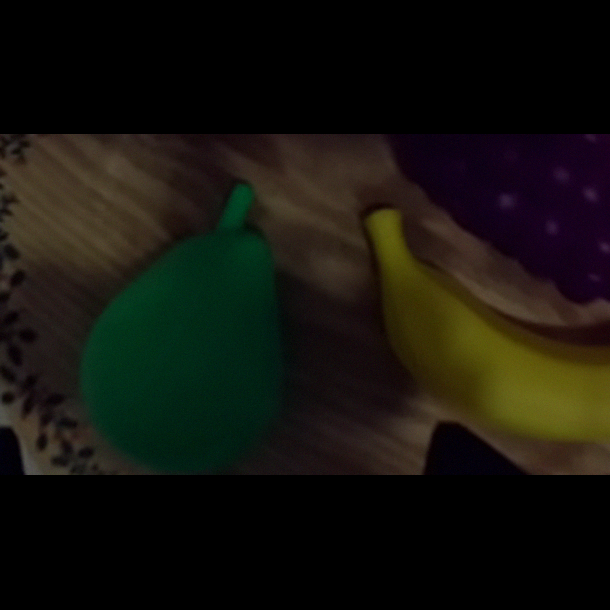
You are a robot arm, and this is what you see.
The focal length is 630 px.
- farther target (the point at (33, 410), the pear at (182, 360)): The point at (33, 410).
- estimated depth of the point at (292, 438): 226 millimetres.
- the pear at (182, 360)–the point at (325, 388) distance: 66 millimetres.
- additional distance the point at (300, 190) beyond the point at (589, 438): 30 millimetres.
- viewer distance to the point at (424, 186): 191 millimetres.
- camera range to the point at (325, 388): 223 millimetres.
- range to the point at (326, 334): 220 millimetres.
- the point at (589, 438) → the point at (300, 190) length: 126 millimetres.
